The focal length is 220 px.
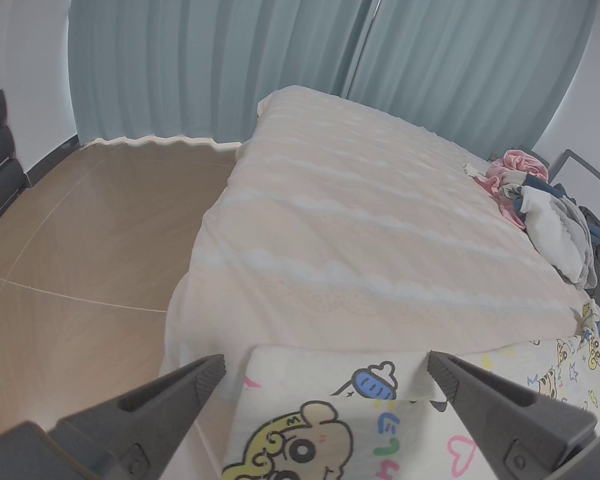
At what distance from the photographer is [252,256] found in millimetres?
142

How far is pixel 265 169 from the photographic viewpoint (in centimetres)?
23.2

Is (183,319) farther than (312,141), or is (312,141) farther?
(312,141)

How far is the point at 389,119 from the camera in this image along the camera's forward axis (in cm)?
72.9

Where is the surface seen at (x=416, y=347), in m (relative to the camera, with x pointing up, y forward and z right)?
(-0.065, 0.108, 0.069)

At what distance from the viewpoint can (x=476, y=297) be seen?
0.146m

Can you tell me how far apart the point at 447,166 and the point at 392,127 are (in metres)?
0.236

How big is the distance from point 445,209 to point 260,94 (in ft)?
3.833

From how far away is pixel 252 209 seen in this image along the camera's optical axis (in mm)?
179

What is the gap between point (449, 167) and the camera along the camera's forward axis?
0.449 metres

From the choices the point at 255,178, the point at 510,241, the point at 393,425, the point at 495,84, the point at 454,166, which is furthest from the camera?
the point at 495,84

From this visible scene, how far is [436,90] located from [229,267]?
58.15 inches

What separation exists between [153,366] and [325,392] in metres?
0.521

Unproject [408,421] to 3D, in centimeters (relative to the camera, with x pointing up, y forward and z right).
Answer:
(-9.0, 7.7, 5.2)

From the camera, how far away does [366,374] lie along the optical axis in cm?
9.4

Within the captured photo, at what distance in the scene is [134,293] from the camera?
515 mm

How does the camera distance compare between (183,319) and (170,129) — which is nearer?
(183,319)

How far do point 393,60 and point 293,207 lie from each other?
49.13 inches

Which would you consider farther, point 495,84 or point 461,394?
point 495,84

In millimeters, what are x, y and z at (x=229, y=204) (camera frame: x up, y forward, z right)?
(32, 192, -64)

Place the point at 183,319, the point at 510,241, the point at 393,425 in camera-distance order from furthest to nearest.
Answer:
1. the point at 510,241
2. the point at 183,319
3. the point at 393,425

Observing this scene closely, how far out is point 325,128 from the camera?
39.5 cm

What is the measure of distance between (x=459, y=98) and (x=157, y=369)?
1.839 meters
